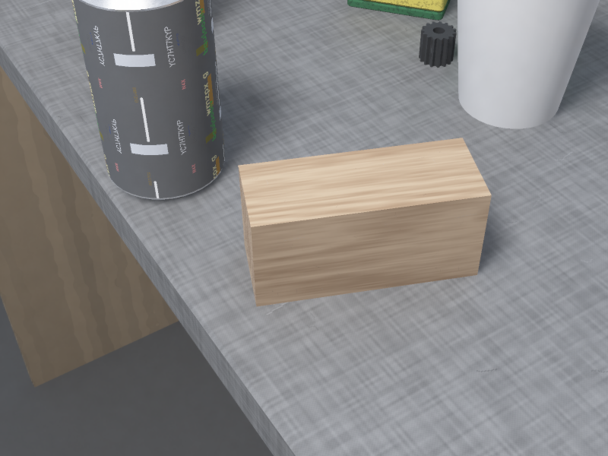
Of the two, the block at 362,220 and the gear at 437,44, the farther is the gear.
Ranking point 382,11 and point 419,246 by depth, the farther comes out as point 382,11.
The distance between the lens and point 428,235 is 0.419 m.
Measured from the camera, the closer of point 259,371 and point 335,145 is point 259,371.
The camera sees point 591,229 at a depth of 0.467 m.
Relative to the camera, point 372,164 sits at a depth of 0.425 m.
